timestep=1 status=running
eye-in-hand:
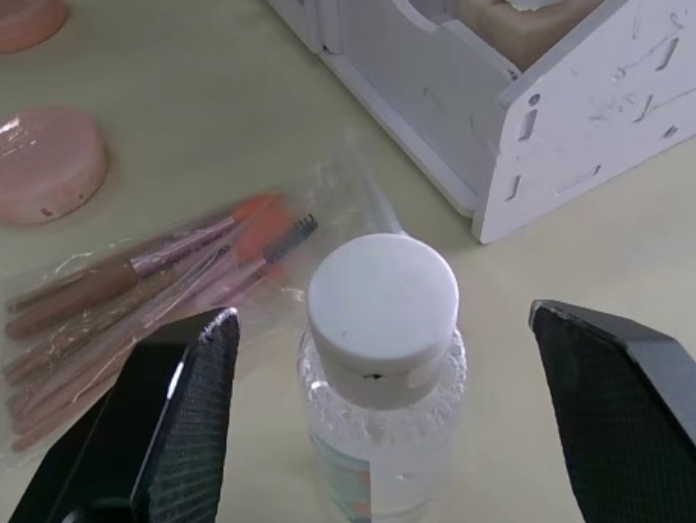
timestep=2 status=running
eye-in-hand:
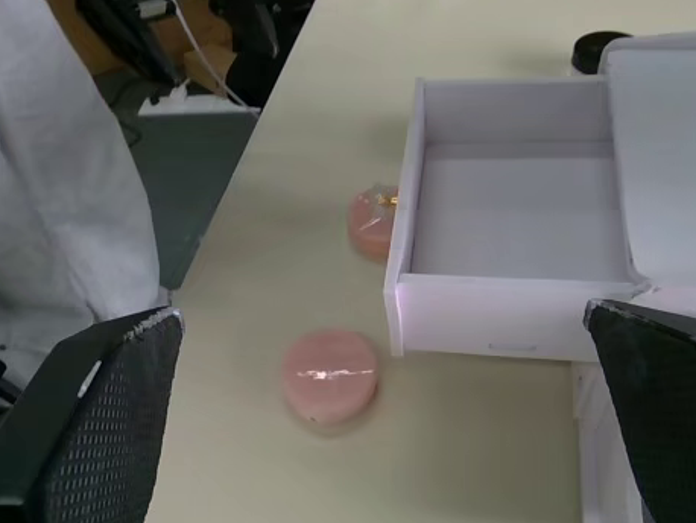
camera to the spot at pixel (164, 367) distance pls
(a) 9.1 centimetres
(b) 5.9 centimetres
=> (a) 9.1 centimetres
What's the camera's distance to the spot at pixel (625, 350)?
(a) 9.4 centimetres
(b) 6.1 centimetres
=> (a) 9.4 centimetres
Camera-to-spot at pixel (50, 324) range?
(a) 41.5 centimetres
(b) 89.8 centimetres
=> (b) 89.8 centimetres
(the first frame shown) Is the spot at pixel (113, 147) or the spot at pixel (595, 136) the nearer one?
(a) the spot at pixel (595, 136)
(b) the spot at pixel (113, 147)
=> (a) the spot at pixel (595, 136)
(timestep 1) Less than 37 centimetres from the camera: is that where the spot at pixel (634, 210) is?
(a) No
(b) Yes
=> (b) Yes
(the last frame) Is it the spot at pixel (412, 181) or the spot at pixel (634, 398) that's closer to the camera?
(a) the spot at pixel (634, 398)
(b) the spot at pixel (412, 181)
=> (a) the spot at pixel (634, 398)
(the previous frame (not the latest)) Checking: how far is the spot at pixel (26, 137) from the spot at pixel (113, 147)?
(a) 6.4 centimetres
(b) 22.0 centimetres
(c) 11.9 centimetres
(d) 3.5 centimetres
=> (d) 3.5 centimetres
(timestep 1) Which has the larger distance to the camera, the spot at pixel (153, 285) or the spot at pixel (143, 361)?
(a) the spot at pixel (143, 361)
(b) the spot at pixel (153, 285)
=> (b) the spot at pixel (153, 285)
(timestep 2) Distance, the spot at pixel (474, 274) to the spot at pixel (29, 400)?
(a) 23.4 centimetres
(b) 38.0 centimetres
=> (a) 23.4 centimetres
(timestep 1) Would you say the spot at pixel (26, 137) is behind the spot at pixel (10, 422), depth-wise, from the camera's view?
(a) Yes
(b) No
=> (a) Yes
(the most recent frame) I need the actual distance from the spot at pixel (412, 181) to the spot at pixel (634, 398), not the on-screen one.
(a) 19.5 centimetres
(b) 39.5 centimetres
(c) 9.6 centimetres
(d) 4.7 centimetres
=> (a) 19.5 centimetres
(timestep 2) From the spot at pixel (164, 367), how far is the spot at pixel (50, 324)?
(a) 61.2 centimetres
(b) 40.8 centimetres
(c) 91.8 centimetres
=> (c) 91.8 centimetres
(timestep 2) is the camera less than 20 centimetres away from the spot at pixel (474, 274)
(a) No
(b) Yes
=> (a) No
